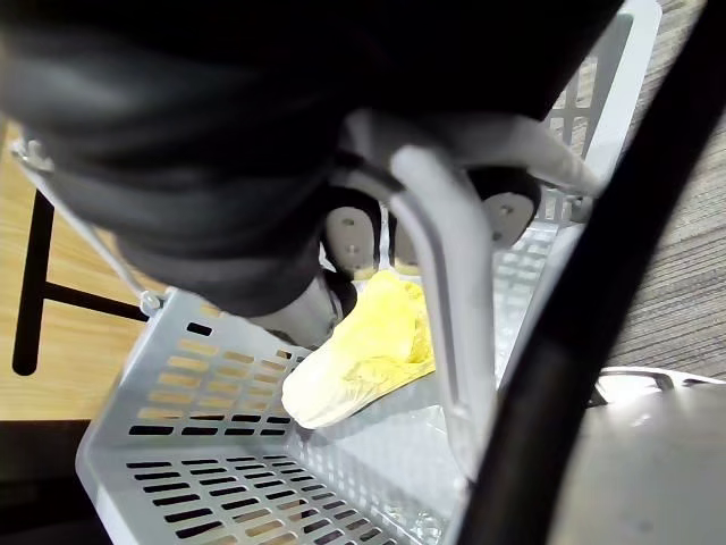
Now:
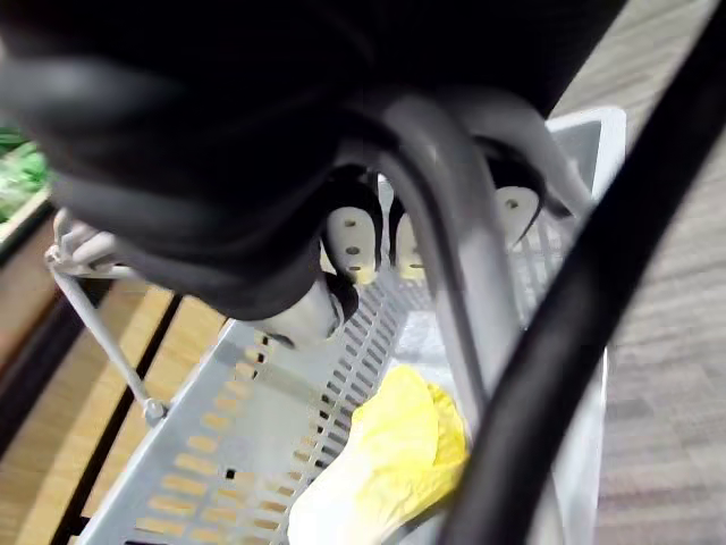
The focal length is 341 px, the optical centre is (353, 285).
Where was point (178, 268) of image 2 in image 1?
on the gripper
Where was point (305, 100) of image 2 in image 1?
on the gripper
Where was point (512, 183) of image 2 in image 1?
on the gripper
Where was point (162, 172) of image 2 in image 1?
on the gripper
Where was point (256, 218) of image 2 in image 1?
on the gripper
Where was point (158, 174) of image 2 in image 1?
on the gripper
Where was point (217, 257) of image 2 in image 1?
on the gripper
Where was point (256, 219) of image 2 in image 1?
on the gripper
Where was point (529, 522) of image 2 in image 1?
on the gripper
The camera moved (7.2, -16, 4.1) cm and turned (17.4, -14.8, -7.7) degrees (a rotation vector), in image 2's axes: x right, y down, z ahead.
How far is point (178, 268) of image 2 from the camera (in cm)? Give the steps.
Match in image 1: it moves with the camera, so can't triangulate
Depth by eye ≈ 6.8 cm
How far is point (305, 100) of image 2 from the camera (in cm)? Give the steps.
Match in image 1: it moves with the camera, so can't triangulate
Depth by eye ≈ 5.4 cm
